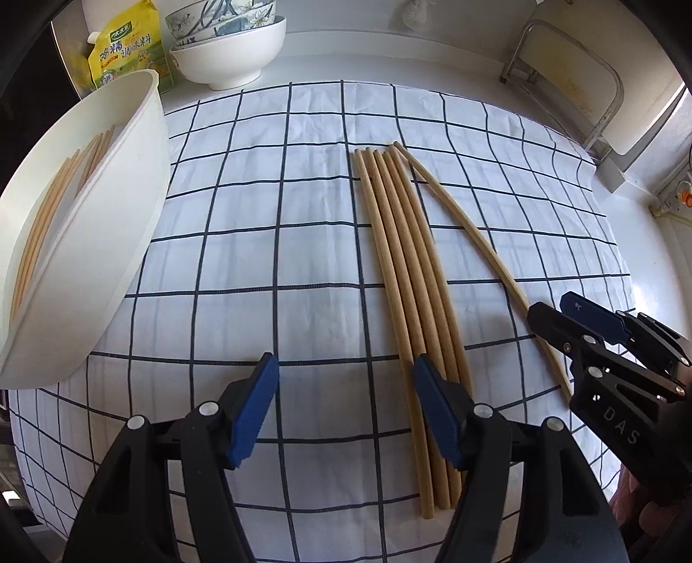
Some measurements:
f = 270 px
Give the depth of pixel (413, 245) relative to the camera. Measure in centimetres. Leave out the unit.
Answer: 15.1
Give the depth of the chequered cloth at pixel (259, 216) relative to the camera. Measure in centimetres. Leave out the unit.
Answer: 15.3
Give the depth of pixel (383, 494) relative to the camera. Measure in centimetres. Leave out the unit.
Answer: 10.3
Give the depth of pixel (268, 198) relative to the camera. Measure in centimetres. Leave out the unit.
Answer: 15.8
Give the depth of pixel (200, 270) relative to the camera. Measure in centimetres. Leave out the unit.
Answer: 13.8
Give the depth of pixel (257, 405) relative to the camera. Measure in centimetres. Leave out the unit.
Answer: 8.9
